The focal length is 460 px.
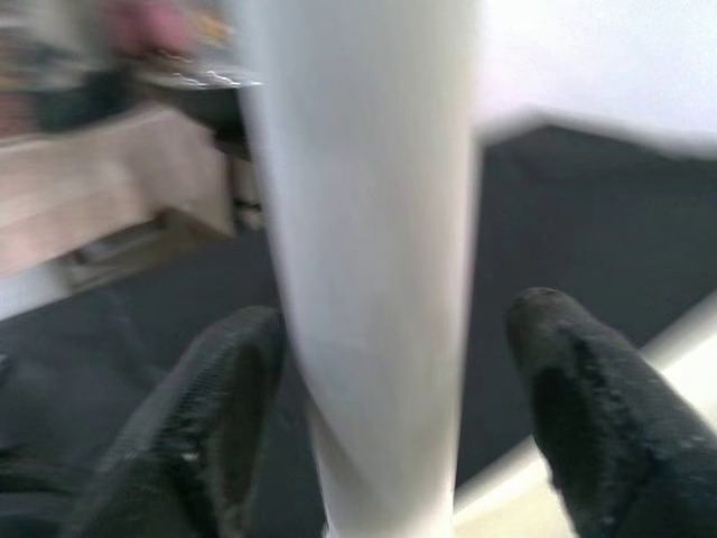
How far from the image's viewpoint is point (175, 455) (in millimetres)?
57

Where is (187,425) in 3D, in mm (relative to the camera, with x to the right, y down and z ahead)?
(-23, 21, 60)

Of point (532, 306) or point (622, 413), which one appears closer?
point (622, 413)

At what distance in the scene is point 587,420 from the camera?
0.215 ft

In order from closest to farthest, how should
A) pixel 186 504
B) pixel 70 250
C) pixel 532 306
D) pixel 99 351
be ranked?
pixel 186 504, pixel 532 306, pixel 99 351, pixel 70 250

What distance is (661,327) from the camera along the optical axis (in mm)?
306

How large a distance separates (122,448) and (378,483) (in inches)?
2.06

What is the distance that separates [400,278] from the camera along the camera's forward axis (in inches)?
2.64

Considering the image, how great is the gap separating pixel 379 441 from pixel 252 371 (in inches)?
1.07

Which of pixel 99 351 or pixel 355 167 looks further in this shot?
pixel 99 351

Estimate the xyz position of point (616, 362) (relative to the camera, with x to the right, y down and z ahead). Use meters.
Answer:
(0.038, 0.014, 0.065)

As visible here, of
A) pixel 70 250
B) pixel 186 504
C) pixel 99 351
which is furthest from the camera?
pixel 70 250

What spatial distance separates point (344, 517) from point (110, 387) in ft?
0.767

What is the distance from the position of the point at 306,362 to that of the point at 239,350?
15 mm

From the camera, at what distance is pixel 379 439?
0.084 m

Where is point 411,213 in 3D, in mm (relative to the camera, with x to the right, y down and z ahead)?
(7, -7, 62)

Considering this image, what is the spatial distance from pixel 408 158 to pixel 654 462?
0.049 meters

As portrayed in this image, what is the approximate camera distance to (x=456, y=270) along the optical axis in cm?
7.2

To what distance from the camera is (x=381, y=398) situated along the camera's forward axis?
0.079m

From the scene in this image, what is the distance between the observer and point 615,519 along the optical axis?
60mm

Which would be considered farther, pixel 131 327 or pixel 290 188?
pixel 131 327

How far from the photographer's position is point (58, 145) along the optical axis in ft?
2.752

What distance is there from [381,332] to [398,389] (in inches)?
0.48
